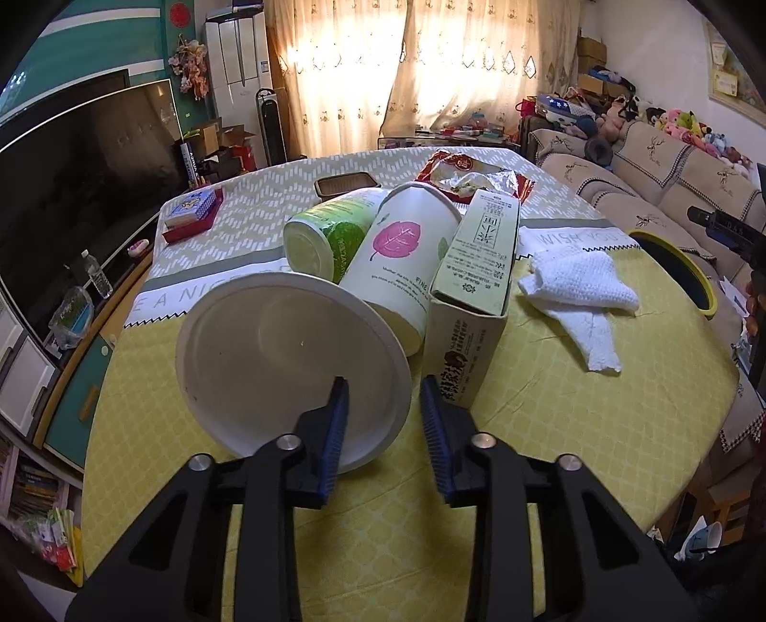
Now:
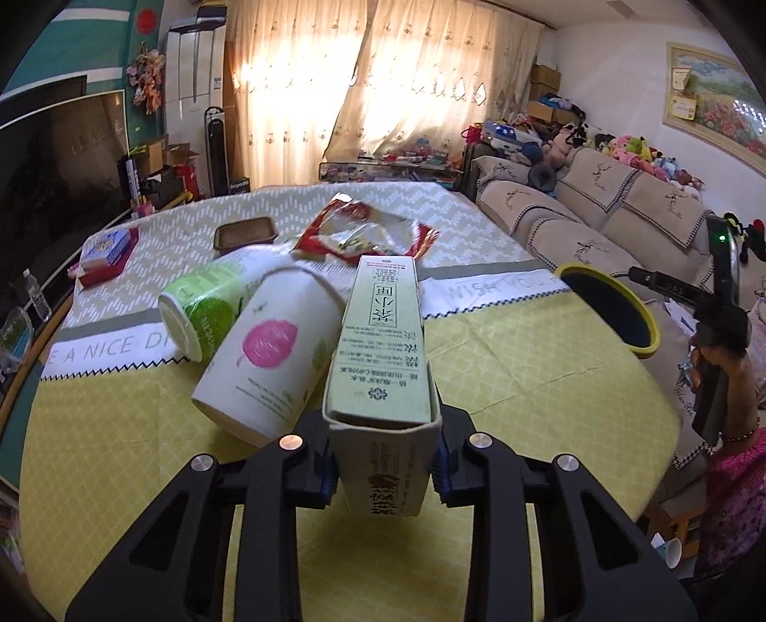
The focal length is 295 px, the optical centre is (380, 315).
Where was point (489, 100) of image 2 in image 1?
[539, 74]
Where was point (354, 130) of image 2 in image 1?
[408, 106]
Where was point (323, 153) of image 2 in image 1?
[380, 129]
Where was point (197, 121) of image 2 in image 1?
[249, 103]
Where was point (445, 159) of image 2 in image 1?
[502, 132]
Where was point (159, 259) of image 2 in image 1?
[253, 212]
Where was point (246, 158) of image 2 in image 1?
[301, 136]
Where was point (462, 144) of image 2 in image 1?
[517, 118]
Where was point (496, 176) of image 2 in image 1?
[554, 149]
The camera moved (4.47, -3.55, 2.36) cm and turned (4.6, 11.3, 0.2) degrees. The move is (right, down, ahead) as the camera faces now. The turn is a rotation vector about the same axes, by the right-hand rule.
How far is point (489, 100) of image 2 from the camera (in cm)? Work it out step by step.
Match in image 1: (539, 74)
Lens distortion: too large to triangulate
Depth by eye ≈ 217.9 cm
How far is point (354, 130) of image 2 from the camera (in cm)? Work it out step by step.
Match in image 1: (408, 106)
Lens distortion: too large to triangulate
Depth by eye ≈ 238.9 cm
